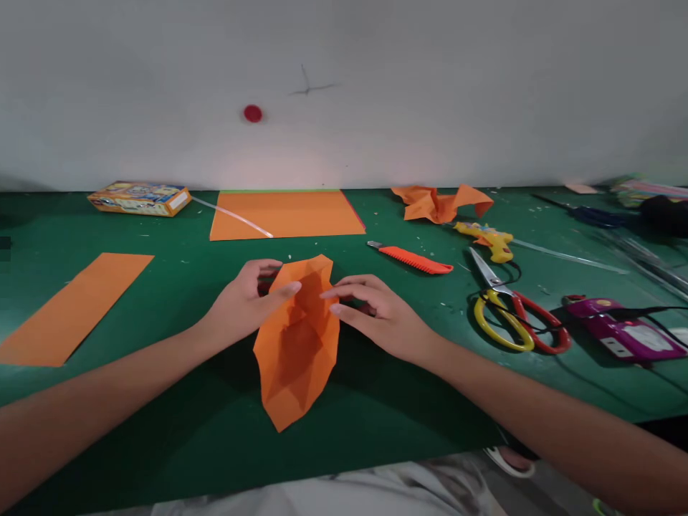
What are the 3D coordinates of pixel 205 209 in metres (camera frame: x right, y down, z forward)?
(-0.293, -0.136, 0.449)

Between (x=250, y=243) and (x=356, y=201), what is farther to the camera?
(x=356, y=201)

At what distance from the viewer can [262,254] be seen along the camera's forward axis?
1.243 feet

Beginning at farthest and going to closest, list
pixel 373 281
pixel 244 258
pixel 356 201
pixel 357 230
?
pixel 356 201 → pixel 357 230 → pixel 244 258 → pixel 373 281

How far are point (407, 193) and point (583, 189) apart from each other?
53.8 centimetres

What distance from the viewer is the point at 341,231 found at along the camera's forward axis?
1.510 feet

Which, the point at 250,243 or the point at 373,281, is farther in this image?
the point at 250,243

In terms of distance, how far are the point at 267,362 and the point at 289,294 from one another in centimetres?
9.8

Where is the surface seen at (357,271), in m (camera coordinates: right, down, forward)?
(0.020, 0.029, 0.384)

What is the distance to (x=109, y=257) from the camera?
31.1 centimetres

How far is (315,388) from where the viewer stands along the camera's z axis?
0.233 metres

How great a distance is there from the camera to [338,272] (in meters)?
0.372

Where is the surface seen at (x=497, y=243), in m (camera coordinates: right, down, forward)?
(0.279, -0.036, 0.475)

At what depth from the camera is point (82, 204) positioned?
0.400 metres

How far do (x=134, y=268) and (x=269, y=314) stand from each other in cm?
26.4

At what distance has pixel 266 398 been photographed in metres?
0.218

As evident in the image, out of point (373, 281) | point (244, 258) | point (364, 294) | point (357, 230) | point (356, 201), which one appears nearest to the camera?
point (364, 294)

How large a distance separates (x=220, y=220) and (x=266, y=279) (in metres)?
0.226

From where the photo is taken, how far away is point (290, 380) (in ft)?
0.778

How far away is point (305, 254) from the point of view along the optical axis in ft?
1.297

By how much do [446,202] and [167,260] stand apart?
594mm

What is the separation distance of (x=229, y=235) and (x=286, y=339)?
0.265 metres
